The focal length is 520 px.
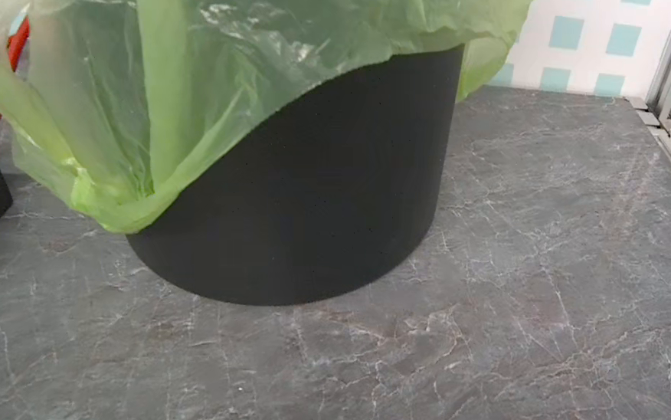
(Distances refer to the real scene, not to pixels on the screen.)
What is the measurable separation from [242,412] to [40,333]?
0.10 m

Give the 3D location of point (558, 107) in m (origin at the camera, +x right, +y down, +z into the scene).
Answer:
(0.199, -0.086, 0.424)

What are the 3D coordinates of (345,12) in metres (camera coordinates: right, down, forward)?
(0.004, -0.053, 0.149)

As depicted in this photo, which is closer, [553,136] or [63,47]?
[63,47]

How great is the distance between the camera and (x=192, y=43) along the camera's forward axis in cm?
16.5

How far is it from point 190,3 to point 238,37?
16 mm

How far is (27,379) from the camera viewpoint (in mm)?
254

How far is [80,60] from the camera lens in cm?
19.1

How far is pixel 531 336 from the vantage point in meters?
0.25

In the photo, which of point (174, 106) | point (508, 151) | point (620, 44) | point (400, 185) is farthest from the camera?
point (620, 44)

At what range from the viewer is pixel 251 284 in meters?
0.26

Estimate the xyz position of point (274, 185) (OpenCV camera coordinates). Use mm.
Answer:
(-22, -10, 220)

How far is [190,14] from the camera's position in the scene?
0.16m

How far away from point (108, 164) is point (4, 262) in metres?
0.12

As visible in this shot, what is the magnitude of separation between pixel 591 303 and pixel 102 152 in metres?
0.24

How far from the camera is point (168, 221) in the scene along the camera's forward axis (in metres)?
0.24

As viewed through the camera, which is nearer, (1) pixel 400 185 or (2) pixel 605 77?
(1) pixel 400 185

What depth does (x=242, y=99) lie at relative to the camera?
0.16m

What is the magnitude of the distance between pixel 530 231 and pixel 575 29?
24.8 centimetres

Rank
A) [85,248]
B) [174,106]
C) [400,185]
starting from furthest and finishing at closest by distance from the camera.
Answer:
[85,248] > [400,185] > [174,106]

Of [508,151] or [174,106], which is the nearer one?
[174,106]

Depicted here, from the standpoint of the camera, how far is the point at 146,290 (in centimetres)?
28.6

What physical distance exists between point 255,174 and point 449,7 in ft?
0.31
